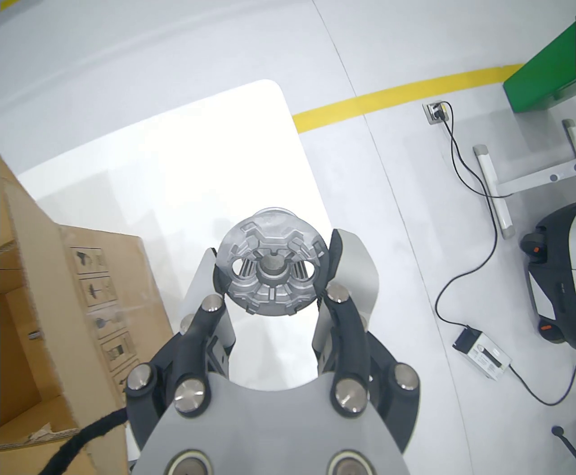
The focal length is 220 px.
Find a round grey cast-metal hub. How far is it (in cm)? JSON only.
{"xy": [272, 270], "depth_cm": 11.4}
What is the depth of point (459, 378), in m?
0.924
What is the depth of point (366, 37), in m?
1.055
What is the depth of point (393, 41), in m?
1.057
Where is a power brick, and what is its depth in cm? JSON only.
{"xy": [484, 353], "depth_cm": 88.4}
